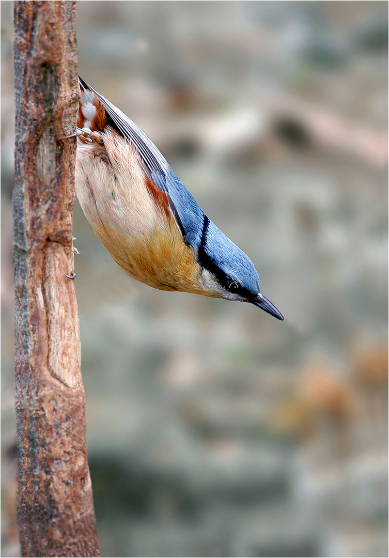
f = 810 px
[request] How far does the nuthatch at (153, 212) lie from the point of view of this shot in centimeters?
[reply] Roughly 34.6 cm
[request] Depth estimate for pixel (74, 366), please. Use centimeters.
[reply] Roughly 29.4 cm
[request] Looking at this photo, what's the depth of pixel (119, 188) in centimeters?
[reply] Roughly 34.3 cm
[request] Pixel (30, 141) closer than pixel (153, 251)? True or false?
[reply] True
